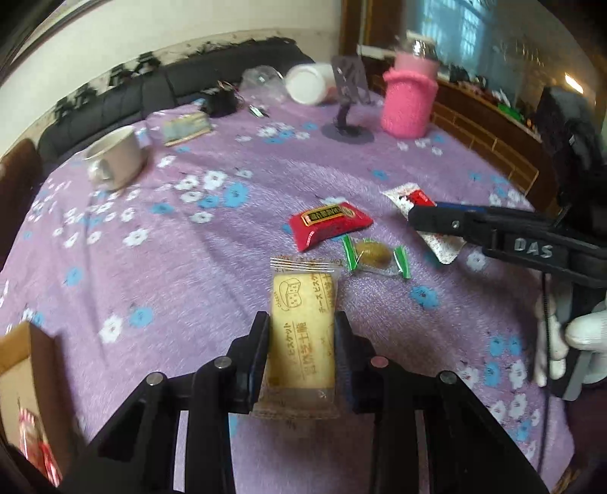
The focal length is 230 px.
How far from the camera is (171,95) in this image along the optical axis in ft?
2.854

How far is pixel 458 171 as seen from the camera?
26.1 cm

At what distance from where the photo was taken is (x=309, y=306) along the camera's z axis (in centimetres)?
11.8

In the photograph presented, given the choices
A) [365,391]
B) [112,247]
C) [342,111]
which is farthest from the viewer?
[342,111]

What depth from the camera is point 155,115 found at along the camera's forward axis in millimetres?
371

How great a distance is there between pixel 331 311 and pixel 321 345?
0.019 m

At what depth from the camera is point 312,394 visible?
9.6 centimetres

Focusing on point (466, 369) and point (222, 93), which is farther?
point (222, 93)

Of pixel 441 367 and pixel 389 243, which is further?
pixel 389 243

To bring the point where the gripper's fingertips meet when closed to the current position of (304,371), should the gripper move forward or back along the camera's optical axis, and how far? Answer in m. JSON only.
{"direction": "back", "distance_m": 0.029}

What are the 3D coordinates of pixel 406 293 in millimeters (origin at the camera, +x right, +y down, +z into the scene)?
(77, 27, 157)

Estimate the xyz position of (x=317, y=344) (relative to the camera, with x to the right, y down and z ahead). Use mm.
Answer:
(8, 42, 108)

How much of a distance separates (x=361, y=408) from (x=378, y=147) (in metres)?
0.313

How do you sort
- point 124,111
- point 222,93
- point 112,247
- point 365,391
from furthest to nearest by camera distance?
point 124,111, point 222,93, point 112,247, point 365,391

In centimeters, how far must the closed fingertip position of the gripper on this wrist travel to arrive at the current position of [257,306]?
3.4

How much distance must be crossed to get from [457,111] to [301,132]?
2.587 feet

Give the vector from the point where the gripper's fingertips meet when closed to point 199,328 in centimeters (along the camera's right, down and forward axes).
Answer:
(-6.6, 1.2, 0.7)

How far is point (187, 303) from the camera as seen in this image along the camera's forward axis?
0.482 feet

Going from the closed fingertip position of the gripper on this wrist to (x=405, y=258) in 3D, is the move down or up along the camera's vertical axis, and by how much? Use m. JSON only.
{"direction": "up", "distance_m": 0.034}

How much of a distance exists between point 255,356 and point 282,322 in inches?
1.33

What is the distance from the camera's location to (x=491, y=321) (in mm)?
139

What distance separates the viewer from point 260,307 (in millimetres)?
149

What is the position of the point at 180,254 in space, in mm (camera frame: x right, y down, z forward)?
(-96, -2, 170)

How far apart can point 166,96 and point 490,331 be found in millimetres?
1438

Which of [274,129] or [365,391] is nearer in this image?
[365,391]

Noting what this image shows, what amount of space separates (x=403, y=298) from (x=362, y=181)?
0.431 ft

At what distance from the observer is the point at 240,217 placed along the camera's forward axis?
0.194 metres
